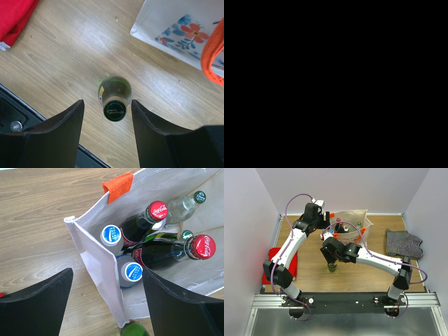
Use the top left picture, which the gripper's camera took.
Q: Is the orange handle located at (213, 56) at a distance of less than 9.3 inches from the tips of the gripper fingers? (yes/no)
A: yes
